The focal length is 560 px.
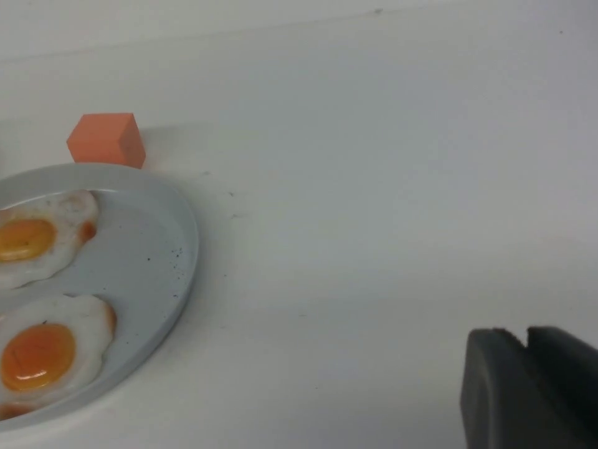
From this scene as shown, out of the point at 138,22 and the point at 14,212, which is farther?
the point at 138,22

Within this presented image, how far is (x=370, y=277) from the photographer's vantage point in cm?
31.6

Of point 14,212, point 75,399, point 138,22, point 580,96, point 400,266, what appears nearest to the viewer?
point 75,399

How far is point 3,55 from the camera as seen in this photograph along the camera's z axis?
1.817 feet

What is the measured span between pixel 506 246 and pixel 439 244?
3.7cm

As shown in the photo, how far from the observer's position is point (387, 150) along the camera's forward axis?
0.40 metres

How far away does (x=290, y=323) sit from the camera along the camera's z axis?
0.970 ft

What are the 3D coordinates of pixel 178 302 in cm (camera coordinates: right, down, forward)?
(-6.3, 4.1, 29.5)

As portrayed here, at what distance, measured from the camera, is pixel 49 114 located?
476 mm

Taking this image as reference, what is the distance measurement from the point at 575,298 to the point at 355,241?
120 mm

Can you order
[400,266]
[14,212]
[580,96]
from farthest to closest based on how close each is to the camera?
[580,96] → [14,212] → [400,266]

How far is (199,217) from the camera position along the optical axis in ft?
1.20

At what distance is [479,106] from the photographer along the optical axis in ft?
1.43

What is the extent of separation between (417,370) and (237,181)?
18.4cm

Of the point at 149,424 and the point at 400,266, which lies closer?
the point at 149,424

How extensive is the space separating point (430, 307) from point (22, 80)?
0.43 m

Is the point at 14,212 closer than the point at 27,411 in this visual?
No

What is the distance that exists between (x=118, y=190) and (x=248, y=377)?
173mm

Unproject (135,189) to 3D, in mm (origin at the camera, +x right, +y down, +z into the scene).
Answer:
(-109, -23, 375)

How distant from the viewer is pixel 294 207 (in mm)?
364

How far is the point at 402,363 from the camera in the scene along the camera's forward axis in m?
0.27

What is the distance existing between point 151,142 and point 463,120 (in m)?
0.24

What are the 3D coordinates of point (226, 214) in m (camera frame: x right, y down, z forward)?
(-0.047, -0.007, 0.365)
